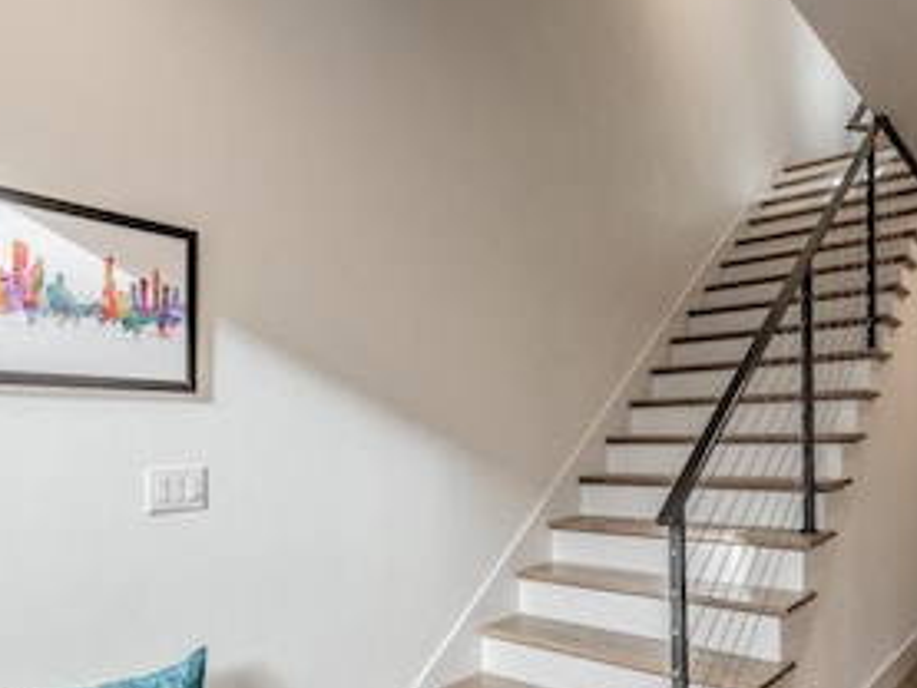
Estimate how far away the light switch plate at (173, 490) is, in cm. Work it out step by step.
Edge pixels: (144, 490), (209, 490)
Actual size ≈ 17.5 cm
Apparent size = 209 - 144 = 65 px
Focal length ≈ 780 px
Depth = focal length × actual size / apparent size = 780 × 17.5 / 65 = 210.0 cm
